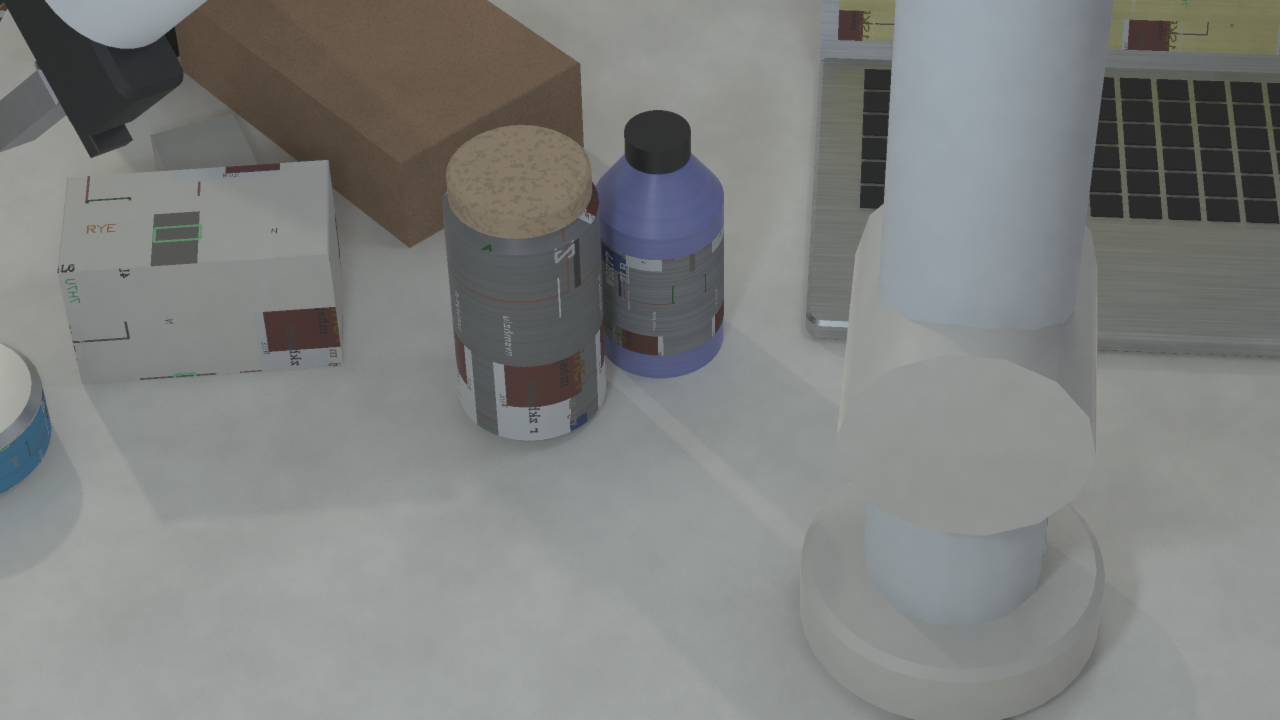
The nearer to the camera, of the box at column 202, row 271 and the point at column 157, row 22, is the point at column 157, row 22.
The nearer to the camera, of the point at column 179, row 34 and the bottle at column 661, row 252, is the bottle at column 661, row 252.
The nearer to the camera, of the jar at column 525, row 282 and the point at column 917, row 67, is the point at column 917, row 67.
The nearer to the camera, of the point at column 927, row 604 and the point at column 866, row 98, is the point at column 927, row 604.
The camera is separated from the point at column 254, row 172 by 1.31 meters.
